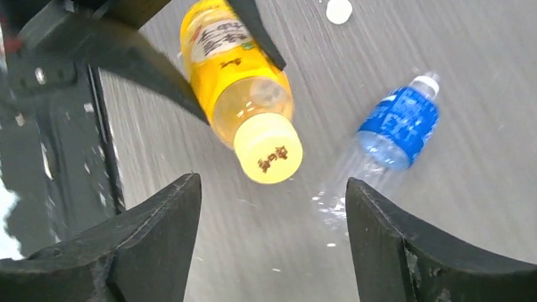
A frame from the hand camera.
- Pushed sideways the short way to the frame's border, which border does the blue-label bottle at [398, 126] hit, right or left?
- Right.
- If the gripper sweeps from the far left of the camera view to the far right, does it pass the loose white cap at [337, 10] before or after passing its current position?
- After.
